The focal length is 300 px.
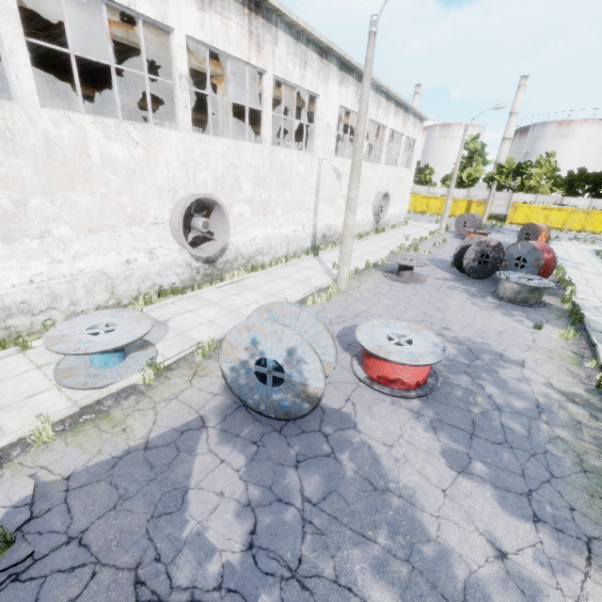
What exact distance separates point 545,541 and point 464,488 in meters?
1.03

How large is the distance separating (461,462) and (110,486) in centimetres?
558

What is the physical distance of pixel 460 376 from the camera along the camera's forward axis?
745 centimetres

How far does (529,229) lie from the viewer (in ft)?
74.6

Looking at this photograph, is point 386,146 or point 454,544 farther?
point 386,146

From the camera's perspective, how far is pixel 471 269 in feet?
49.1

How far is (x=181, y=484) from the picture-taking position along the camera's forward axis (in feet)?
14.7

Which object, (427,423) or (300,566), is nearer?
(300,566)

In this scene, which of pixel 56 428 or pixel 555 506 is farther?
pixel 56 428

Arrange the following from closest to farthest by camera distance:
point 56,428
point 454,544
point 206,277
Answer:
1. point 454,544
2. point 56,428
3. point 206,277

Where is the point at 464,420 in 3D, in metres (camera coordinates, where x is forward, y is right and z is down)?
(6.06, 3.28, 2.41)

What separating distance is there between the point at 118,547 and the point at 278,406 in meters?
2.85

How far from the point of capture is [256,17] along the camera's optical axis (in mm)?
10867

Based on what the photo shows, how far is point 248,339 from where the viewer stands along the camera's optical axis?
530 centimetres

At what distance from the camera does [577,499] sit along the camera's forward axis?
465 cm

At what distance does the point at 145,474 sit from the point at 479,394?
6.84 m

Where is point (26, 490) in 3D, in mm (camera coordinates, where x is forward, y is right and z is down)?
(4180, -3807, 2632)

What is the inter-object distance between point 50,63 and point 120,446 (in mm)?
26493

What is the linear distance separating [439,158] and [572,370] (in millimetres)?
78569

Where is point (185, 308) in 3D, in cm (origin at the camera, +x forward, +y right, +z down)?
(1007, -386, 24)

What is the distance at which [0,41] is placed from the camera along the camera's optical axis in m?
6.25

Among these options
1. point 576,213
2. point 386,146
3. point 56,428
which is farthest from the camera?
point 576,213

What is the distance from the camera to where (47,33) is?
15.1 metres
